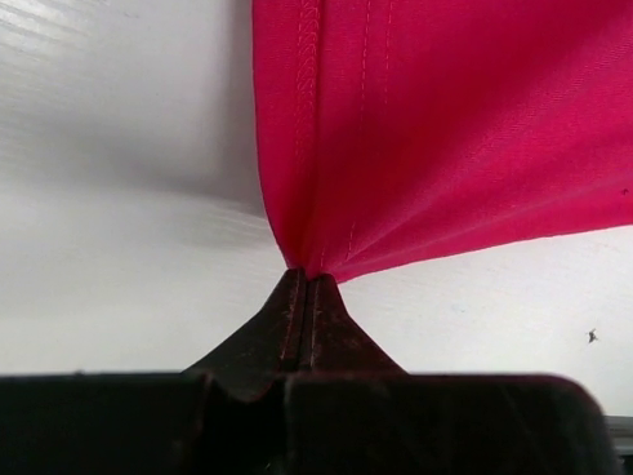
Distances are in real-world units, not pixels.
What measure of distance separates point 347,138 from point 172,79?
5.4 cm

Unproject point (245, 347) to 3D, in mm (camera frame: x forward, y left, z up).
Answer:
(90, 12, -19)

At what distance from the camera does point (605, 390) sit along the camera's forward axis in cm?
32.6

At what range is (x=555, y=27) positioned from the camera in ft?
0.484

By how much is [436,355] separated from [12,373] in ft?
0.600

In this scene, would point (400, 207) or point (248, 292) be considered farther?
point (248, 292)

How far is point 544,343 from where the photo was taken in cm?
27.0

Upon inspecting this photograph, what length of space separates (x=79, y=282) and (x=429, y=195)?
12.1cm

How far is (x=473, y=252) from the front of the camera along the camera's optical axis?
21.0 centimetres

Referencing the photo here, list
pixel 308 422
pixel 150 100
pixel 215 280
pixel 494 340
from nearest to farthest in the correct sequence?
pixel 308 422 < pixel 150 100 < pixel 215 280 < pixel 494 340

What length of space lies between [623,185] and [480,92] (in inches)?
3.63

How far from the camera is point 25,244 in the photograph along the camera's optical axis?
0.515 ft

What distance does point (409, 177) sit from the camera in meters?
0.162

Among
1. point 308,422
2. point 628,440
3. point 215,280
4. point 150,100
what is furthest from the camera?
point 628,440

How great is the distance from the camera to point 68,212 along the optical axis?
0.154m

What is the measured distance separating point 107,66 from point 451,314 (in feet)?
0.573

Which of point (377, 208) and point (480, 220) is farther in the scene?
point (480, 220)

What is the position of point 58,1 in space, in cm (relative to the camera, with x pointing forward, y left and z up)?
(11.8, 6.1, 5.6)

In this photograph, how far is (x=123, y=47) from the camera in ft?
0.420

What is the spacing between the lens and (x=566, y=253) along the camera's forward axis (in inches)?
8.86

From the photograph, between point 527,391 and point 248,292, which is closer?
point 527,391

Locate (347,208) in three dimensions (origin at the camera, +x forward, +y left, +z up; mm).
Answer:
(162, -10, 9)
